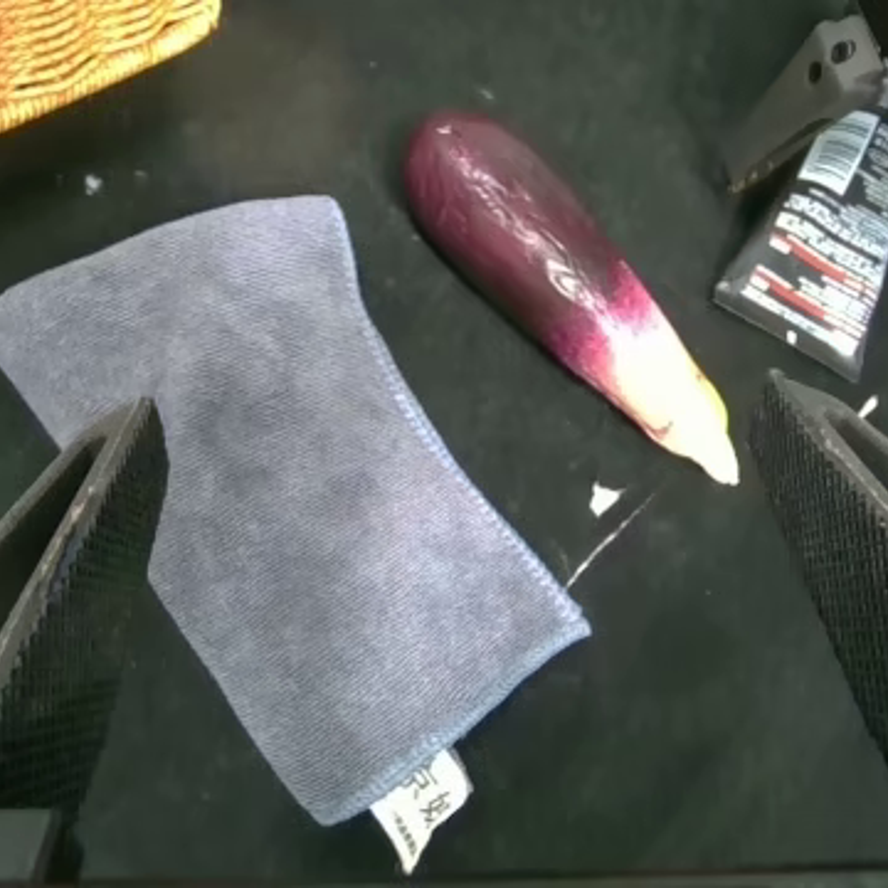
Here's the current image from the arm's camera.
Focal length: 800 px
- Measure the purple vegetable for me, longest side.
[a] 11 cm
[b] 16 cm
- b
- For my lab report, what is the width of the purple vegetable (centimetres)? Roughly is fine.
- 4 cm
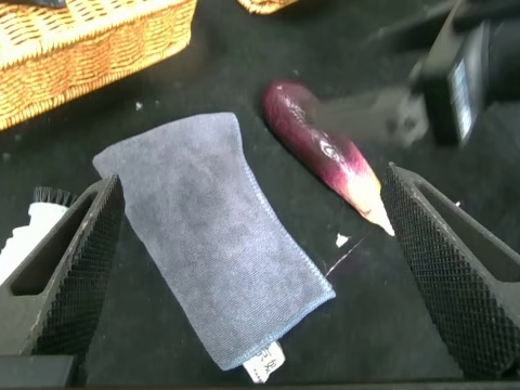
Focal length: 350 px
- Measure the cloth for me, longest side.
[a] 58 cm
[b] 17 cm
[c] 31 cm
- b
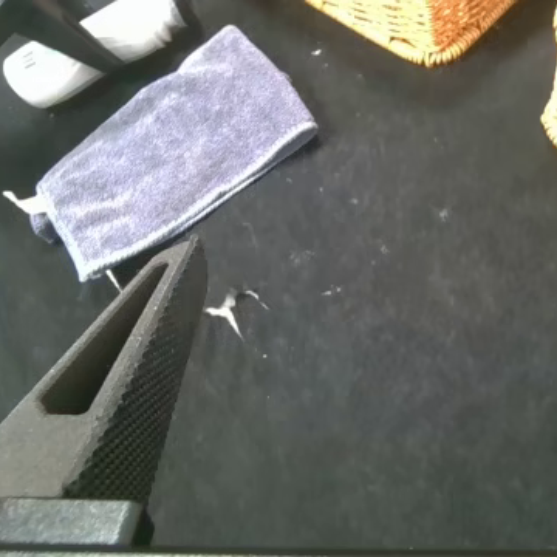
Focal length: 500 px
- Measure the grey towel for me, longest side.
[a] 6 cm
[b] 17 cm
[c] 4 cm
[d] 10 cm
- b
